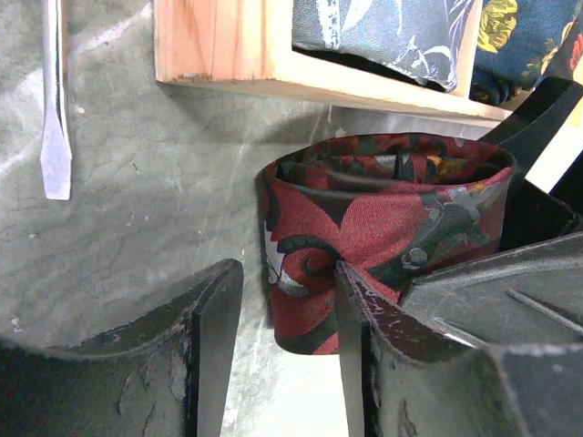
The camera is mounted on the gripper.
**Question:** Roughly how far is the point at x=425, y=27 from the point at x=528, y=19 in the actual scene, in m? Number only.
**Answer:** 0.106

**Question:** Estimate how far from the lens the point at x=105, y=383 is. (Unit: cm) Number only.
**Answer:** 4.8

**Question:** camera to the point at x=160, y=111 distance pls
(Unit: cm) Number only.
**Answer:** 12.0

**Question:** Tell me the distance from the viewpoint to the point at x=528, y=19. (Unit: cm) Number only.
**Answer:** 17.4

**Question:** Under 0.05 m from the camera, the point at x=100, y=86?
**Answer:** no

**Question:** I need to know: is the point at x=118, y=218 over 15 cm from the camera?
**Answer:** no

